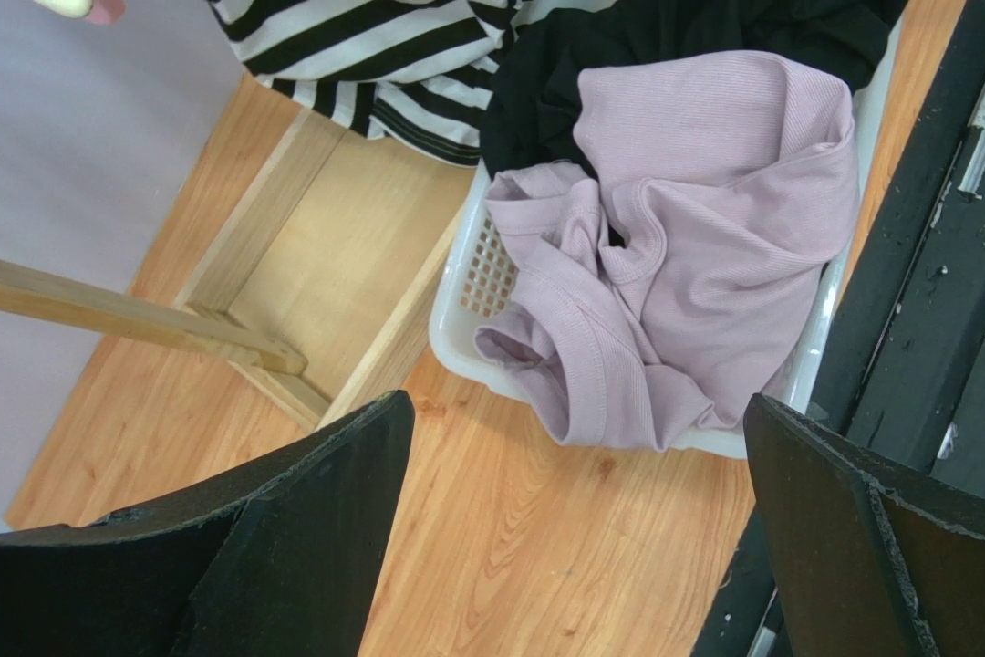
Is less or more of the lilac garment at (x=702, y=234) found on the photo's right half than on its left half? More.
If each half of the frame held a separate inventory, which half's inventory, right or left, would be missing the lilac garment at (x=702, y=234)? Left.
